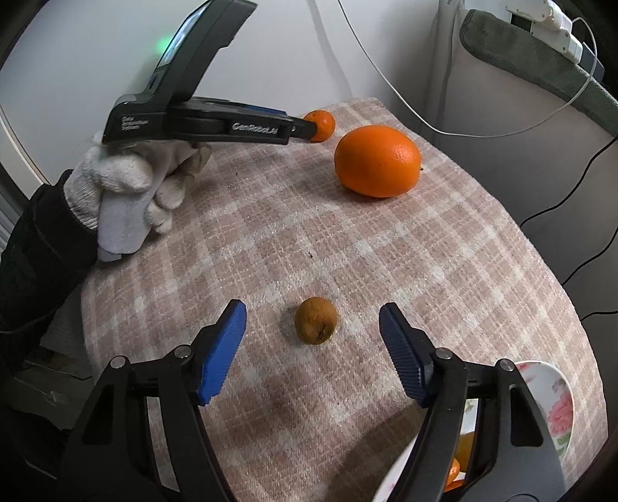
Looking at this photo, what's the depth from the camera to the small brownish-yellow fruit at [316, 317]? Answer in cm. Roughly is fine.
approx. 14 cm
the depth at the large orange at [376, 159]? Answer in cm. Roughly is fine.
approx. 17 cm
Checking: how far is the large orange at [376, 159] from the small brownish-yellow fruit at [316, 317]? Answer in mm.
approx. 123 mm
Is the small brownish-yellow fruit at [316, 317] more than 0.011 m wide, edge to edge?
yes
